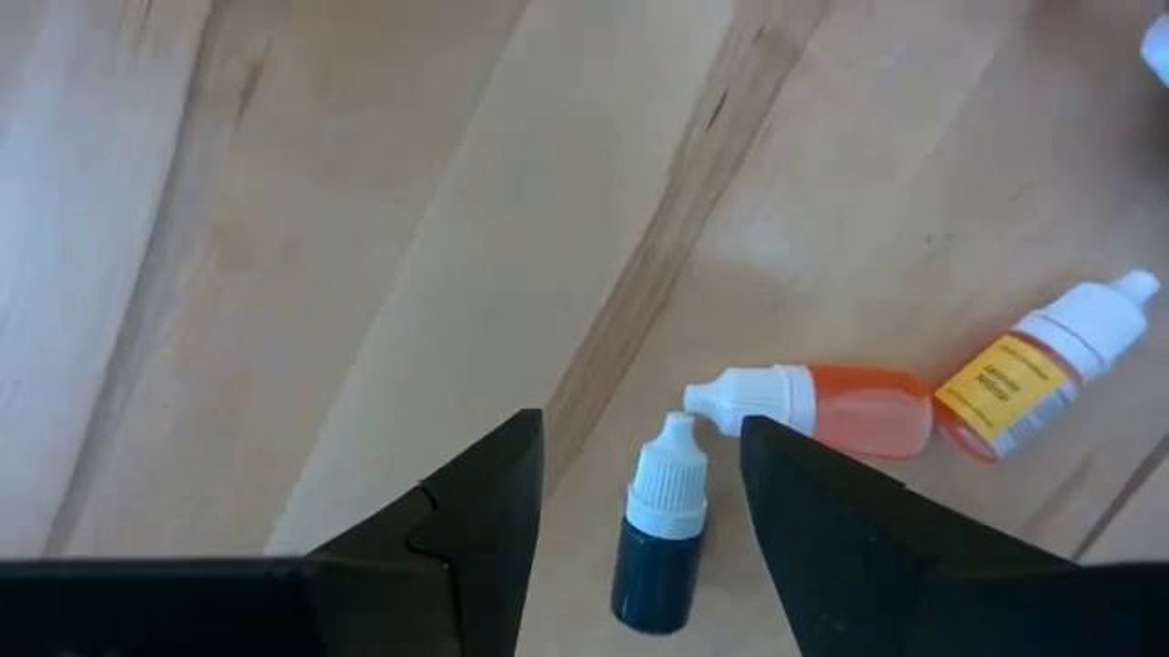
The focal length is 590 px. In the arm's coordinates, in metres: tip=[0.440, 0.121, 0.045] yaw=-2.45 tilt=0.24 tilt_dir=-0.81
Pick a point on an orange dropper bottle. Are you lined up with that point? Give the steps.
Orange dropper bottle: pixel (831, 406)
Spot straight below the gripper: (637, 406)
Gap right in the picture ≈ 0.037 m
Gap up in the picture ≈ 0.003 m
Picture right, in the arm's axes = (cos(yaw), sin(yaw)) = (cos(-2.45), sin(-2.45)) = (-0.770, -0.638)
Picture up, in the arm's axes = (-sin(yaw), cos(yaw)) = (0.638, -0.770)
Move = gap right × picture right + gap up × picture up = 0.037 × (-0.770, -0.638) + 0.003 × (0.638, -0.770) = (-0.027, -0.026) m
Goal = tip + move = (0.440, 0.121) + (-0.027, -0.026) = (0.413, 0.095) m
Distance to move = √((-0.027)² + (-0.026)²) = 0.037 m
Lined up (within 0.02 m)? 0.037 ≥ 0.02, so no
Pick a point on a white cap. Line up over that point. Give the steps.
White cap: pixel (669, 482)
Spot straight below the gripper: (637, 406)
Gap right in the picture ≈ 0.006 m
Gap up in the picture ≈ -0.014 m
Picture right, in the arm's axes = (cos(yaw), sin(yaw)) = (cos(-2.45), sin(-2.45)) = (-0.770, -0.638)
Picture up, in the arm's axes = (-sin(yaw), cos(yaw)) = (0.638, -0.770)
Move = gap right × picture right + gap up × picture up = 0.006 × (-0.770, -0.638) + (-0.014) × (0.638, -0.770) = (-0.014, 0.007) m
Goal = tip + move = (0.440, 0.121) + (-0.014, 0.007) = (0.426, 0.128) m
Distance to move = √((-0.014)² + 0.007²) = 0.016 m
Lined up to begin with (within 0.02 m)? 0.016 < 0.02, so yes
